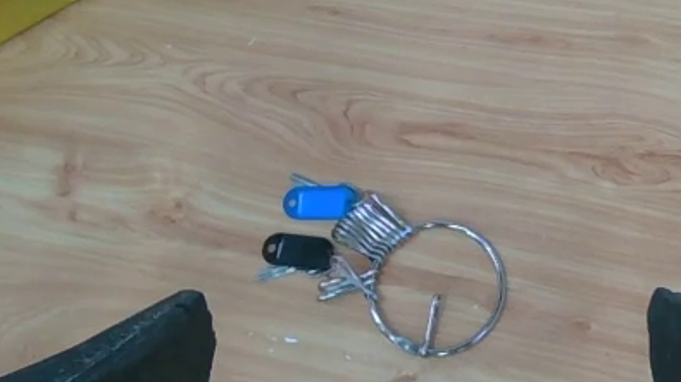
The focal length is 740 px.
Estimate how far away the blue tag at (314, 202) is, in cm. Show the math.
Physical span ≈ 4.9 cm
Edges: (283, 202), (356, 202)
Span in the image = 356 - 283 = 73 px
Depth = focal length * physical span / span in the image = 740 * 4.9 / 73 = 49.7 cm
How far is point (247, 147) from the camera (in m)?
0.504
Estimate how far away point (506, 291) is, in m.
0.444
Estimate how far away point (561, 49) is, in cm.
48.9
